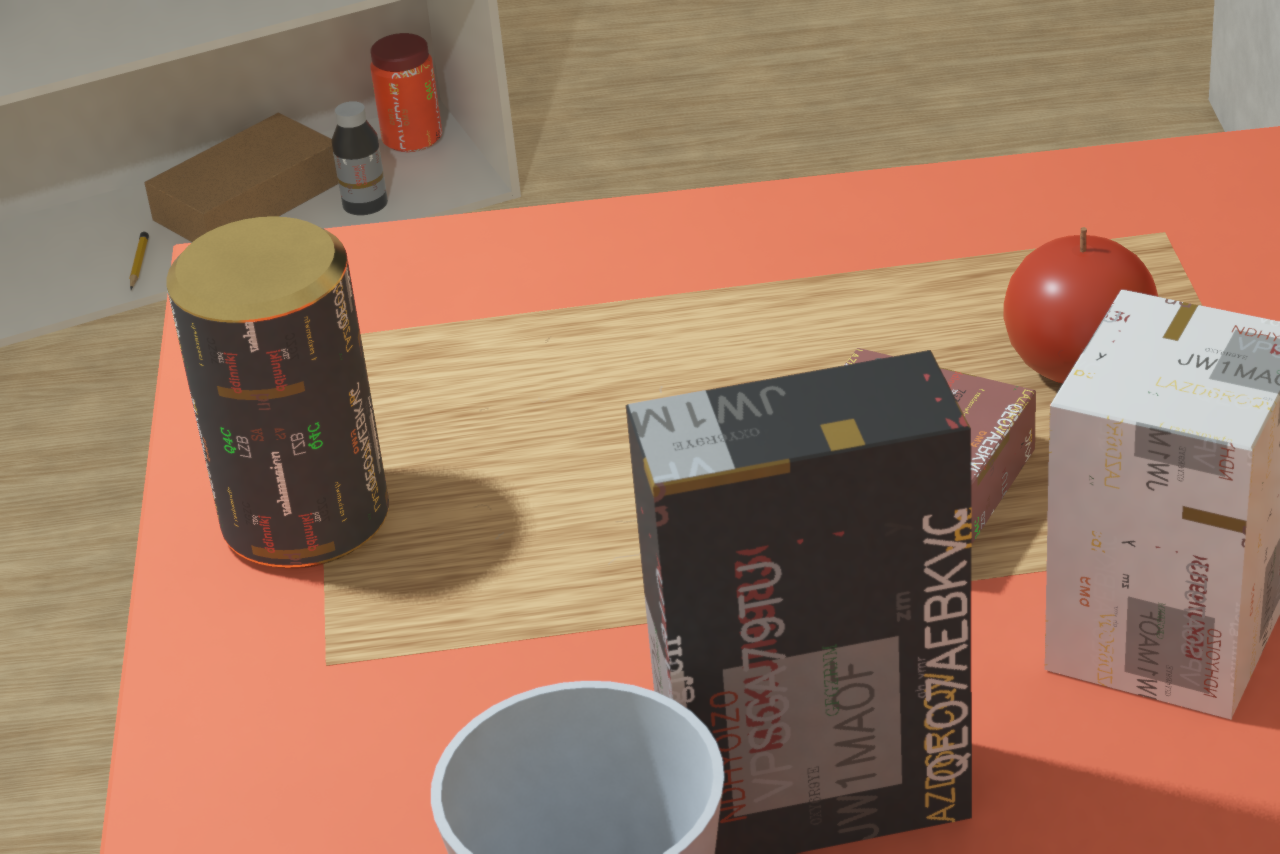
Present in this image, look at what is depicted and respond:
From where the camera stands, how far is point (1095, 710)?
2.971ft

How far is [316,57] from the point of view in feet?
9.131

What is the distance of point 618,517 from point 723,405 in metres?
0.228

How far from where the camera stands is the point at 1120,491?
86.0cm

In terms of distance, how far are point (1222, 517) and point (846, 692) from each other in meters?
0.137

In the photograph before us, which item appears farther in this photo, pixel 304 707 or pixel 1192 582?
pixel 304 707

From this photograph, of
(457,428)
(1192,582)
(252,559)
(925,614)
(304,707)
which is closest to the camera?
(925,614)

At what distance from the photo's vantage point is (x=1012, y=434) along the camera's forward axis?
993 millimetres

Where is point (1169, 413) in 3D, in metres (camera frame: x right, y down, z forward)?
(0.170, -0.004, 0.844)

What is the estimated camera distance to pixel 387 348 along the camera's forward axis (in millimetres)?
1115

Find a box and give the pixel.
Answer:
[815,595]

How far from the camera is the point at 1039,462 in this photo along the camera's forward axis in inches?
40.07

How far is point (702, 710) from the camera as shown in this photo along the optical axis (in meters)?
0.816

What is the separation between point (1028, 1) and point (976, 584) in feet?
6.886

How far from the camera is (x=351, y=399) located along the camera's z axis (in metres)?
0.969

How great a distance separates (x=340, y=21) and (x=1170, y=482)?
203.4 centimetres

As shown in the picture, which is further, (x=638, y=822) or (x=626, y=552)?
(x=626, y=552)

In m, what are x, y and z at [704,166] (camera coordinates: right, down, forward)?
(0.067, -0.272, 2.735)
